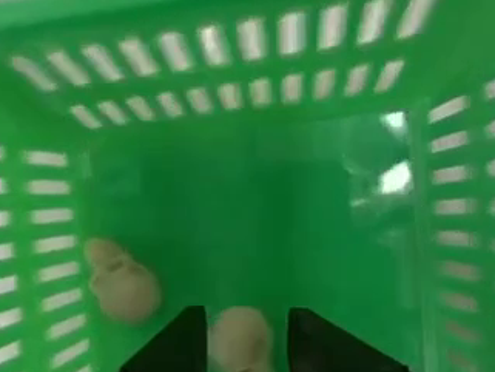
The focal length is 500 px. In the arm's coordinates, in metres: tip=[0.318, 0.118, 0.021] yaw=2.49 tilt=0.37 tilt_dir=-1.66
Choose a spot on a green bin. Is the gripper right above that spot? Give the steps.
Green bin: at (478, 253)
Spot straight below the gripper: (257, 314)
Gap right in the image ~ 0.046 m
Gap up in the image ~ 0.017 m
Image right, in the arm's axes = (cos(yaw), sin(yaw)) = (cos(2.49), sin(2.49)) = (-0.795, 0.606)
Image up, in the arm's axes = (-sin(yaw), cos(yaw)) = (-0.606, -0.795)
Move = gap right * image right + gap up * image up = 0.046 * (-0.795, 0.606) + 0.017 * (-0.606, -0.795) = (-0.047, 0.014) m
Goal = tip + move = (0.318, 0.118) + (-0.047, 0.014) = (0.271, 0.132) m
Distance to move = sqrt((-0.047)**2 + 0.014**2) = 0.049 m
Lined up (within 0.02 m)? 0.049 >= 0.02, so no
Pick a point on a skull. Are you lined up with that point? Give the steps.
Skull: at (242, 352)
Spot straight below the gripper: (257, 314)
Gap right in the image ~ -0.003 m
Gap up in the image ~ -0.009 m
Image right, in the arm's axes = (cos(yaw), sin(yaw)) = (cos(2.49), sin(2.49)) = (-0.795, 0.606)
Image up, in the arm's axes = (-sin(yaw), cos(yaw)) = (-0.606, -0.795)
Move = gap right * image right + gap up * image up = -0.003 * (-0.795, 0.606) + (-0.009) * (-0.606, -0.795) = (0.008, 0.005) m
Goal = tip + move = (0.318, 0.118) + (0.008, 0.005) = (0.326, 0.123) m
Distance to move = sqrt(0.008**2 + 0.005**2) = 0.009 m
Lined up (within 0.02 m)? 0.009 < 0.02, so yes
